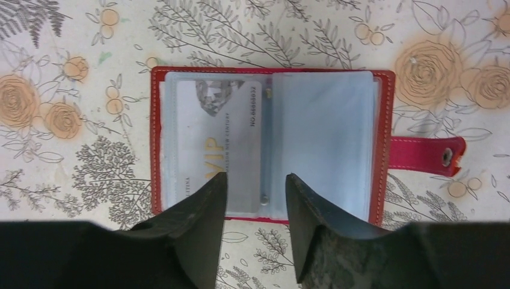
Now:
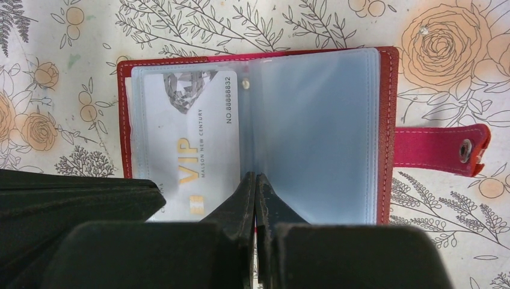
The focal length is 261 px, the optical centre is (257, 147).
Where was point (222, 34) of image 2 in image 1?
[246, 46]
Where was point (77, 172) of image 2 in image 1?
[98, 160]
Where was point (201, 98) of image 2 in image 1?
[229, 103]
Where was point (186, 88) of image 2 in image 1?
[215, 94]
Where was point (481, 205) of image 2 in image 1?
[448, 203]
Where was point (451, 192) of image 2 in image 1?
[427, 191]
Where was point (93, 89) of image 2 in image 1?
[121, 85]
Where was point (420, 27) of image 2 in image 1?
[410, 57]
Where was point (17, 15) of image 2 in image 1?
[52, 11]
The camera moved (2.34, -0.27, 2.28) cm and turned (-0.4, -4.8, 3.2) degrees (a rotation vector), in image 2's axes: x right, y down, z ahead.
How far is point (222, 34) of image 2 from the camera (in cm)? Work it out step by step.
Match in image 1: (246, 46)
Lens distortion: small
With the camera's turn undone = (246, 46) rotated by (0.4, 4.8, -3.2) degrees = (262, 44)
Disparity in x = 262 - 222 = 40 px
Pixels from centre = 262 - 257 = 5 px
Depth = (focal length * move right - pixels from centre * move ahead) / disparity = (261 * 2.34 - 5 * 2.28) / 40 = (610.74 - 11.4) / 40 = 599.34 / 40 = 15.0 cm
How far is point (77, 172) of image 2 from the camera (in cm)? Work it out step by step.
Match in image 1: (98, 160)
Lens distortion: small
With the camera's turn undone = (98, 160) rotated by (0.4, 4.8, -3.2) degrees = (127, 165)
Disparity in x = 127 - 77 = 50 px
Pixels from centre = 127 - 257 = -130 px
Depth = (focal length * move right - pixels from centre * move ahead) / disparity = (261 * 2.34 - (-130) * 2.28) / 50 = (610.74 - (-296.4)) / 50 = 907.14 / 50 = 18.1 cm
